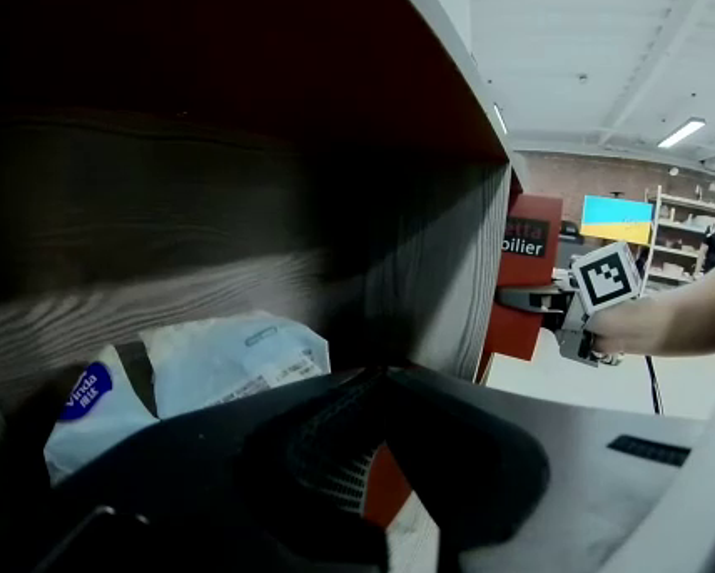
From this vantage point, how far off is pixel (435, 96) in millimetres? 73 mm
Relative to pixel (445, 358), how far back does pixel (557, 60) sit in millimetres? 1257 mm
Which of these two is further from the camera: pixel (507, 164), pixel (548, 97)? Pixel (548, 97)
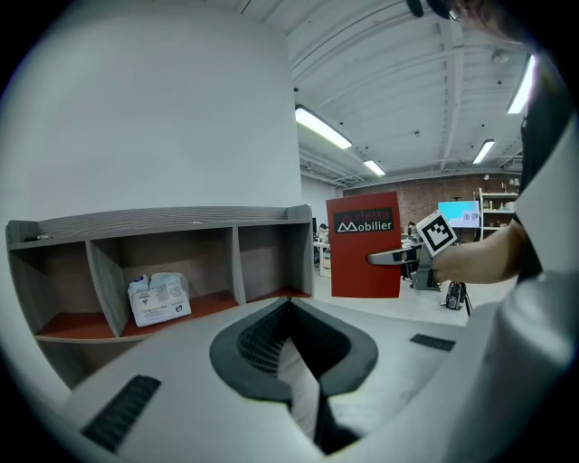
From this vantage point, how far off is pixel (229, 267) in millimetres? 357 mm
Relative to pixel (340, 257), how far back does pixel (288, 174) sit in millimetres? 240 mm
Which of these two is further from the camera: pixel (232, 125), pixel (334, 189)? Pixel (334, 189)
